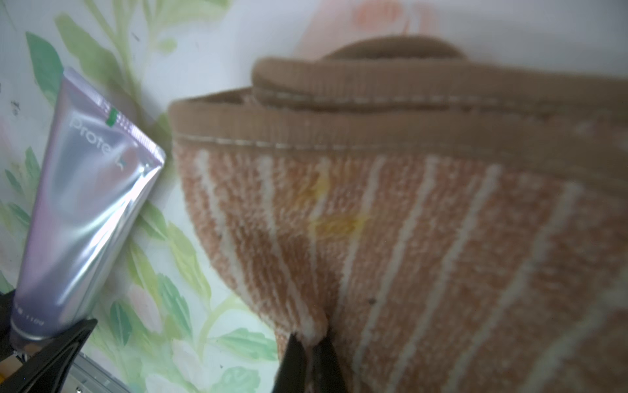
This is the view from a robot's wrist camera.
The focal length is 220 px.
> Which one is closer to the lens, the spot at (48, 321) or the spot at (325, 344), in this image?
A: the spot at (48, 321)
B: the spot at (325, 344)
B
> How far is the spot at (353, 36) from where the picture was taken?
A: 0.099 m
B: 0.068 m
B
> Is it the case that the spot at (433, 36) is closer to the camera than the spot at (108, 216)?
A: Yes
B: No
A
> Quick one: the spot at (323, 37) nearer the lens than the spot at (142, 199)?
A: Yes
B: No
A
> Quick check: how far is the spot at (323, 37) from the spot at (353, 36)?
0.010 m.
